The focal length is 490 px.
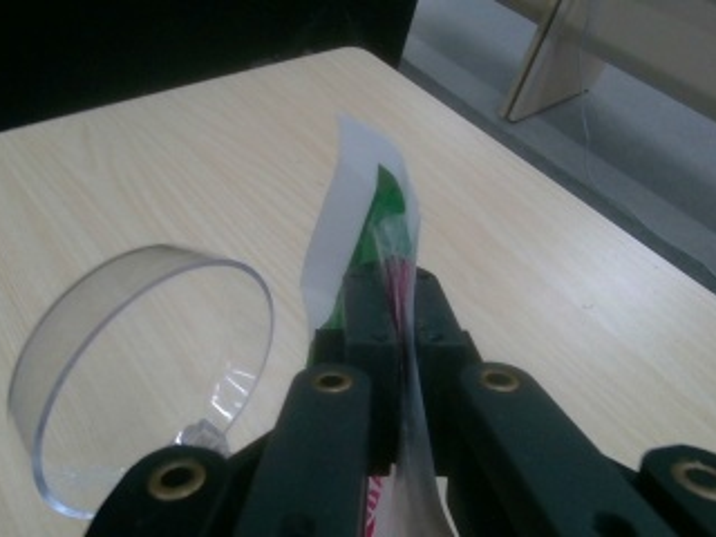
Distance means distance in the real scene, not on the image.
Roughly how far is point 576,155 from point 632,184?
0.662ft

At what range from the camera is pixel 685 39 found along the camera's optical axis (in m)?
1.311

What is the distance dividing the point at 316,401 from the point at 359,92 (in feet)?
1.639

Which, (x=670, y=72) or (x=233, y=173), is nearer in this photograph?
(x=233, y=173)

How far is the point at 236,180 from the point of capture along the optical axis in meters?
0.402

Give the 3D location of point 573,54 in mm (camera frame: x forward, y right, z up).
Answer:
(1683, 736, 731)

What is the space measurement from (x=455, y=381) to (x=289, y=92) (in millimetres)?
478

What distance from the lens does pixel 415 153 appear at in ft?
1.539

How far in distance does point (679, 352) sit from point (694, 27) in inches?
51.51

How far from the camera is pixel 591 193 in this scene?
158.0 centimetres

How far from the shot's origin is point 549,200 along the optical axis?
46.1 centimetres

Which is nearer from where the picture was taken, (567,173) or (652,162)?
(567,173)

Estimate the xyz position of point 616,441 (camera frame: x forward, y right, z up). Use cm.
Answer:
(31.3, 16.3, -11.0)

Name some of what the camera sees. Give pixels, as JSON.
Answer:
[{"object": "clear glass", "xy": [144, 370]}]

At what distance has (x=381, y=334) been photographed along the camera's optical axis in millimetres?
82

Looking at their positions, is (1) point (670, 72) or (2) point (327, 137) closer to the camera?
(2) point (327, 137)

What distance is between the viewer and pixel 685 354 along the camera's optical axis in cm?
37.0

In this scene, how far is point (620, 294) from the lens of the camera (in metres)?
0.398
